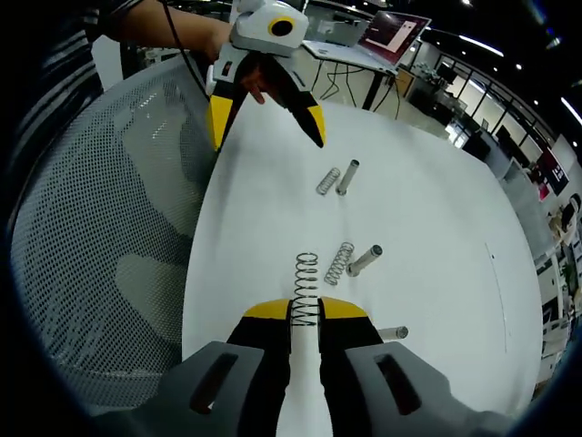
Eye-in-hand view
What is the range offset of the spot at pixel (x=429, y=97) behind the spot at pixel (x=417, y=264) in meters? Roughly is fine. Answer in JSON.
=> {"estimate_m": 2.94}
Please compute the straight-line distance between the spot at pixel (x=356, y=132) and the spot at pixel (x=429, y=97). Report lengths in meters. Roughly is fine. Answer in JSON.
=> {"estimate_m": 4.86}
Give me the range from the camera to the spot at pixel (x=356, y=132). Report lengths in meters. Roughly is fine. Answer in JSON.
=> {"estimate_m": 0.40}
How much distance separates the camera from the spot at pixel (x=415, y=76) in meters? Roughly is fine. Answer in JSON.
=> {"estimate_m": 3.04}
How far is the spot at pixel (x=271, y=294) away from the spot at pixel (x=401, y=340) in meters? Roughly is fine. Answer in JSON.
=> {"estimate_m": 0.16}
